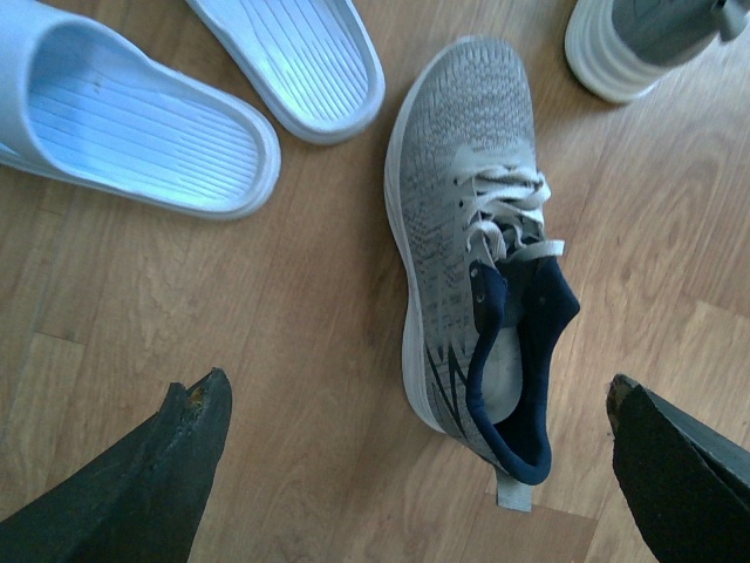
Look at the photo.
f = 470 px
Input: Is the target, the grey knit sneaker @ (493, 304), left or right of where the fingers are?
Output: right
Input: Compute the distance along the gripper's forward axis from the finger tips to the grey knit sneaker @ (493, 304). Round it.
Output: approx. 5 in
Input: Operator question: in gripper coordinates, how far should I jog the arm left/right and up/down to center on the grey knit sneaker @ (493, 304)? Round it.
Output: right 2 in / down 2 in
